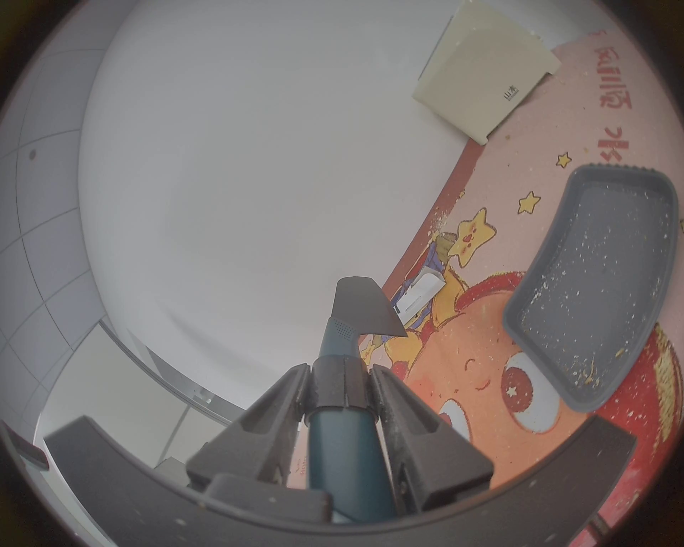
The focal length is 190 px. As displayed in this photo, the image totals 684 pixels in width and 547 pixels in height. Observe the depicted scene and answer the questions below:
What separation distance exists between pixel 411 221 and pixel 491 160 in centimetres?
21.7

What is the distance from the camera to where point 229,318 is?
2.143 ft

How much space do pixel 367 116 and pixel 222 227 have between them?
0.48 metres

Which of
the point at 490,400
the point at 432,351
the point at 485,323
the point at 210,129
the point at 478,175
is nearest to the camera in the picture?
the point at 490,400

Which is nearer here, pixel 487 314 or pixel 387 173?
pixel 487 314

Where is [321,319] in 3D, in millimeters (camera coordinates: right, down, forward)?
(-66, 146, 580)

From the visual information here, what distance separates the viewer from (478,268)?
0.616 feet

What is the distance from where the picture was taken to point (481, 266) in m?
0.18

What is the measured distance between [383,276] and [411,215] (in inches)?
6.71

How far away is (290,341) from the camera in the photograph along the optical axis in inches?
25.54

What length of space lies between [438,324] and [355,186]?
0.33 metres

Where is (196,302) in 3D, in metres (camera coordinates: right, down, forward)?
(-0.613, 0.120, 0.648)

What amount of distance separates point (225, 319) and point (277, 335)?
0.773 feet

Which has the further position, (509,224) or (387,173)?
(387,173)

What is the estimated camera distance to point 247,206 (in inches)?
17.41

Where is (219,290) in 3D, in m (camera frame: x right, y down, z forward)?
(-0.444, 0.058, 0.593)

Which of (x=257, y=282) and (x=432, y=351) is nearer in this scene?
(x=432, y=351)

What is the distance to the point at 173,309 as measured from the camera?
27.62 inches

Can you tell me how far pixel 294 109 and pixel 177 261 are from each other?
2.154ft

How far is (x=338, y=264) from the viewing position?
484mm

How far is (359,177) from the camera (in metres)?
0.38

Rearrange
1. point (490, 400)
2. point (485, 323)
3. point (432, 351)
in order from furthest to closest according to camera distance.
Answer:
point (432, 351), point (485, 323), point (490, 400)

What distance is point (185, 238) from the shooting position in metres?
0.51
